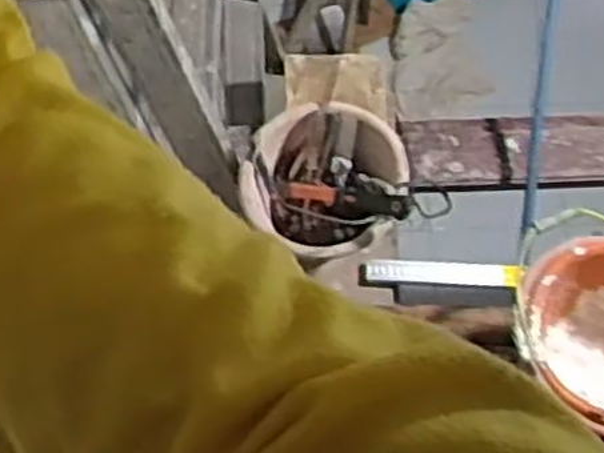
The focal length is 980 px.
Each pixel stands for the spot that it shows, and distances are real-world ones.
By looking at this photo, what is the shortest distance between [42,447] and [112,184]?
2.82 inches

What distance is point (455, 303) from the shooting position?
5.180 ft

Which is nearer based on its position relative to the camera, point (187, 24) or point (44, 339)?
point (44, 339)

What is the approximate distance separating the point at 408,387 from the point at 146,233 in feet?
0.256

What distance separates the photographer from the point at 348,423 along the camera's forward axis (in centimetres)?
22.1

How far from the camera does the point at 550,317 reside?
1.500 m

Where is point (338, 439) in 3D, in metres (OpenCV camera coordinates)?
(0.008, 0.047, 0.219)

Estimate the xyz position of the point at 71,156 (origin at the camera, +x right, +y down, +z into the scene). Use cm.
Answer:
(-6.4, -1.9, 27.1)

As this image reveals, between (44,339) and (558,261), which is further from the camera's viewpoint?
(558,261)

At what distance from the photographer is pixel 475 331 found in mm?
1598

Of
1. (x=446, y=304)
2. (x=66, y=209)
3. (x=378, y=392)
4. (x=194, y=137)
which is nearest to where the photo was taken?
(x=378, y=392)

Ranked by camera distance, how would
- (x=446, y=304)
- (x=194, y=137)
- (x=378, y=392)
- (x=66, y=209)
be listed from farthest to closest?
(x=446, y=304), (x=194, y=137), (x=66, y=209), (x=378, y=392)

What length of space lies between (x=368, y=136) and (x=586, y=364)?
0.474 metres

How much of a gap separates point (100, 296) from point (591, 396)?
131.5cm

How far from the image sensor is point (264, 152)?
5.146 ft

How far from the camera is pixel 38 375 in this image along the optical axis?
24.5 cm

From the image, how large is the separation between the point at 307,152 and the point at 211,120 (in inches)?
7.23

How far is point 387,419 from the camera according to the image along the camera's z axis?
0.741 feet

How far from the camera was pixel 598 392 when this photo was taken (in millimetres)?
1447

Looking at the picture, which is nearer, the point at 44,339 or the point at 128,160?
the point at 44,339

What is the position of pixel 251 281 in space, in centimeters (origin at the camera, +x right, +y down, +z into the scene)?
(-1.3, 1.5, 25.7)

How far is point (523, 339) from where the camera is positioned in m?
1.336

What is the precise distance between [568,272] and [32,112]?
1266mm
